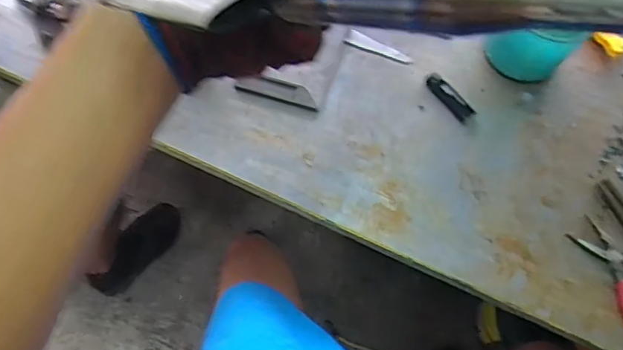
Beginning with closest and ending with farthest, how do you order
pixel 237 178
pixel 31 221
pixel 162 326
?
pixel 31 221
pixel 237 178
pixel 162 326

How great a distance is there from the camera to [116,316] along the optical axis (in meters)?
1.266

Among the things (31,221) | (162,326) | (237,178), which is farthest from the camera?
(162,326)

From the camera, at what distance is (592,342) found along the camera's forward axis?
1.848 ft

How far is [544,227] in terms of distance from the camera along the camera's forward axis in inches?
24.22

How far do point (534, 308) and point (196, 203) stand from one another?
0.995 metres

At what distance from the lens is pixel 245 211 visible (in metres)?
1.404

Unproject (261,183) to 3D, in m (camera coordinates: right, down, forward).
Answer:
(-0.057, 0.009, 0.610)

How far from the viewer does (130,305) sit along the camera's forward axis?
1283 millimetres

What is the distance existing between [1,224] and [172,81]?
4.09 inches

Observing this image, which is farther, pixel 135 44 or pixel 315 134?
pixel 315 134

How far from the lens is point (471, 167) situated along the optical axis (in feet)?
2.110

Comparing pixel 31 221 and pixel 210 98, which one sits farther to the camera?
pixel 210 98

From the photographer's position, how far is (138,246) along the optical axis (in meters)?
1.300

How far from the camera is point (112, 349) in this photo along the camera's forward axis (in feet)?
4.069

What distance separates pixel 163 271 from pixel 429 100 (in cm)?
86.9

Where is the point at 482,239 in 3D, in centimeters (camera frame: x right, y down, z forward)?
(19.8, 7.5, 61.0)

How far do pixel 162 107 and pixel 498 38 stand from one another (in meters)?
0.543

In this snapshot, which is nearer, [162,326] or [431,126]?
[431,126]

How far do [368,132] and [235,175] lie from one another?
173 mm

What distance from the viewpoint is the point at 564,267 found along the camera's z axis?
597mm

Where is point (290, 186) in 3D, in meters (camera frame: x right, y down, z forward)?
(-0.024, 0.013, 0.614)

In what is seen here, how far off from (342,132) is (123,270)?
0.852 m
